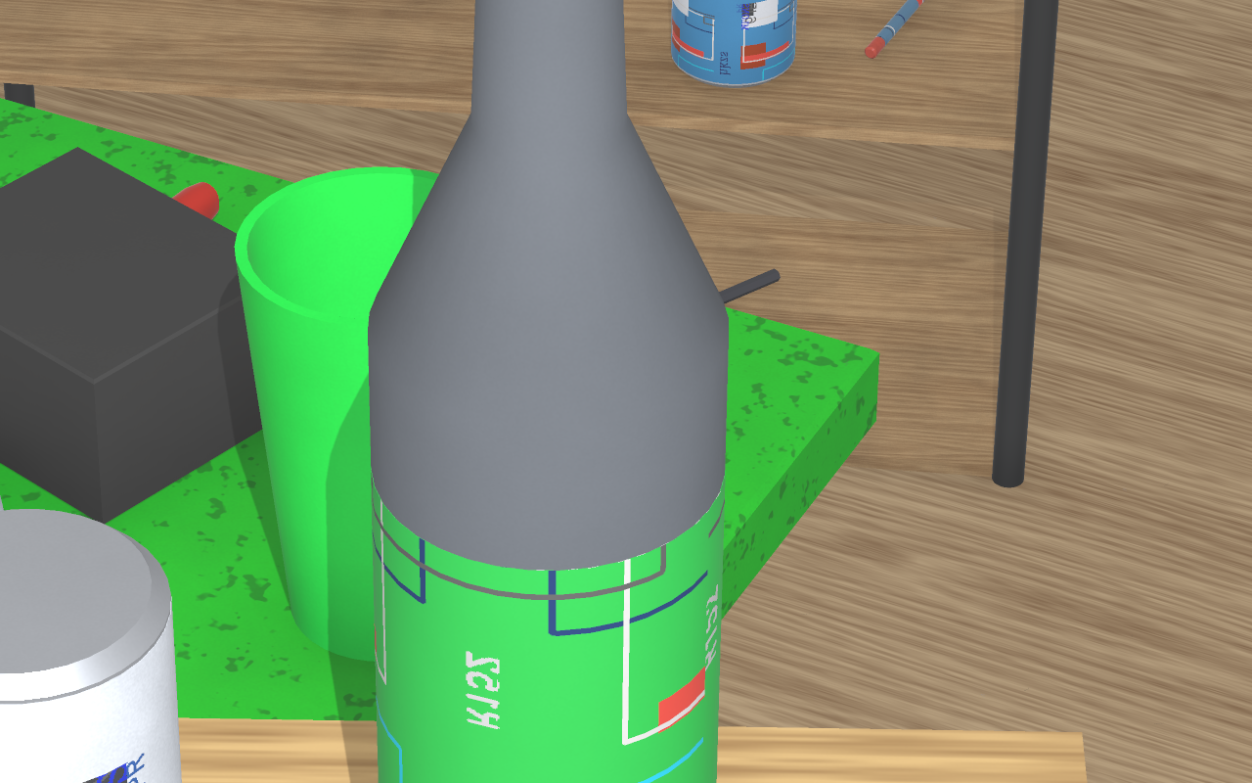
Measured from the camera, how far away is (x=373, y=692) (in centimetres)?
122.0

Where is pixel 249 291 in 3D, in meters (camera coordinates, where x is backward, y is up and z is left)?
(-1.173, 0.024, 0.091)

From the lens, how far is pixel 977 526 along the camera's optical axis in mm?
2621

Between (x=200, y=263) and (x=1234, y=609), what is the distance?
1.35m

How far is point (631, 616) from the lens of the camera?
1.02 metres

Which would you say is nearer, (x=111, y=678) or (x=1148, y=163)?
(x=111, y=678)

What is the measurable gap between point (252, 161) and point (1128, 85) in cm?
54.0

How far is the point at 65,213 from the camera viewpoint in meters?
1.31

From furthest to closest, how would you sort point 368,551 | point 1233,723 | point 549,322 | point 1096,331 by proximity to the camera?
point 1096,331
point 1233,723
point 368,551
point 549,322

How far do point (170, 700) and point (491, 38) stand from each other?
0.18m

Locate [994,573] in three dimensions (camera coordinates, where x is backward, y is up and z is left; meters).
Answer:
(-2.588, -0.097, -0.196)

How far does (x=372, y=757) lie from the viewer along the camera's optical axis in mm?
1195

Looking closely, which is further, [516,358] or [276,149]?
[276,149]

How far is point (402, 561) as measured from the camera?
3.379 ft

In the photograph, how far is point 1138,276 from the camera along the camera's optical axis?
2.82m

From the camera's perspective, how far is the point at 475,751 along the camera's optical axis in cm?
104.4

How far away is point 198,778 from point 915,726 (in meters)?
1.32
